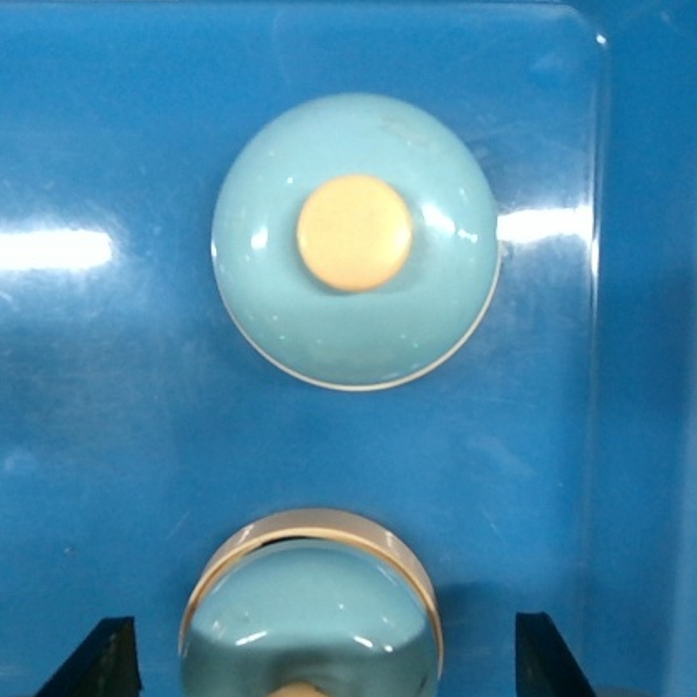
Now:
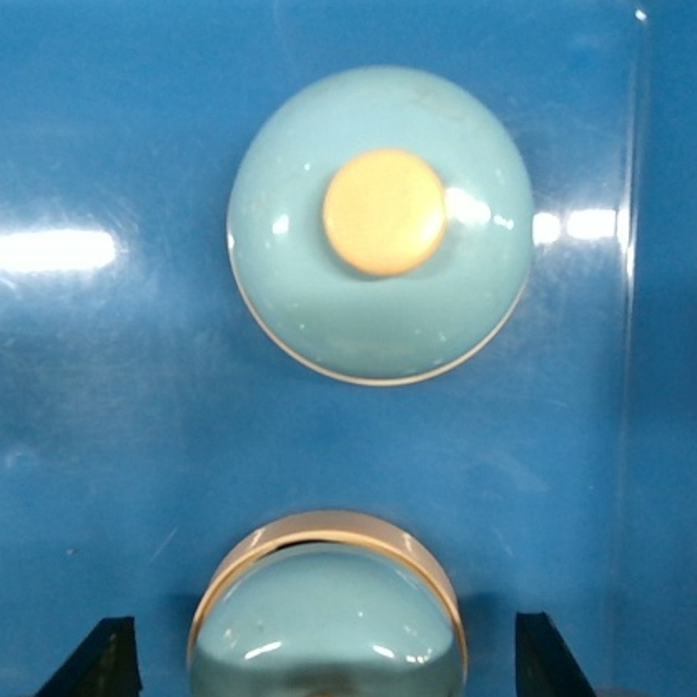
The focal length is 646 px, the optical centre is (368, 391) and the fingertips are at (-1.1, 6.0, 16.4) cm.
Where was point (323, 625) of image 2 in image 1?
[305, 617]
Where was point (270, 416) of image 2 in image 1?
[256, 420]
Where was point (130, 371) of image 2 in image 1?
[122, 379]
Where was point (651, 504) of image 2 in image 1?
[616, 502]
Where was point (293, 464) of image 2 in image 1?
[279, 465]
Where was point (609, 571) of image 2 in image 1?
[579, 564]
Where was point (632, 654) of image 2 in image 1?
[604, 641]
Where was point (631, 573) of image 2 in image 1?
[599, 565]
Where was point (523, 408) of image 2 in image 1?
[495, 410]
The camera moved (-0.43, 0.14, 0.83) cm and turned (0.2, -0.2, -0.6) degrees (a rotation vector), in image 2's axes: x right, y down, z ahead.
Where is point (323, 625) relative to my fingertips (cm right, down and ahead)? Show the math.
Match in image 1: (305, 617)
Lens distortion: small
Corrected for the turn = (305, 617) rotated by (-0.2, 0.2, 0.6) degrees = (305, 619)
Parallax in x = 305 - 323 = -18 px
Pixels from centre = 305 - 368 = -63 px
Depth = (focal length · move right - pixels from centre · move ahead) / parallax = (646 · (-0.43) - (-63) · 0.83) / (-18) = (-277.78 - (-52.29)) / (-18) = -225.49 / (-18) = 12.5 cm
Right of the camera = (x - centre x) · depth / focal length = (323 - 368) · 12.5 / 646 = -0.9 cm
Down from the camera = (y - centre y) · depth / focal length = (625 - 391) · 12.5 / 646 = 4.5 cm
Offset = (right, down, depth) - fingertips = (-0.9, 4.5, 12.5) - (-1.1, 6.0, 16.4) = (0.2, -1.5, -3.9) cm
If I closed now, would that point be between the fingertips? no
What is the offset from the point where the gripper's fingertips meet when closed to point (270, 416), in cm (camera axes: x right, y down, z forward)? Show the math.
Match in image 1: (256, 420)
Lens distortion: small
Corrected for the turn = (256, 420) rotated by (-0.2, 0.2, 0.6) degrees = (258, 421)
Parallax in x = 258 - 270 = -12 px
Pixels from centre = 258 - 368 = -110 px
Depth = (focal length · move right - pixels from centre · move ahead) / parallax = (646 · (-0.43) - (-110) · 0.83) / (-12) = (-277.78 - (-91.3)) / (-12) = -186.48 / (-12) = 15.5 cm
Right of the camera = (x - centre x) · depth / focal length = (270 - 368) · 15.5 / 646 = -2.4 cm
Down from the camera = (y - centre y) · depth / focal length = (416 - 391) · 15.5 / 646 = 0.6 cm
Offset = (right, down, depth) - fingertips = (-2.4, 0.6, 15.5) - (-1.1, 6.0, 16.4) = (-1.3, -5.4, -0.9) cm
If I closed now, would that point be between the fingertips? no
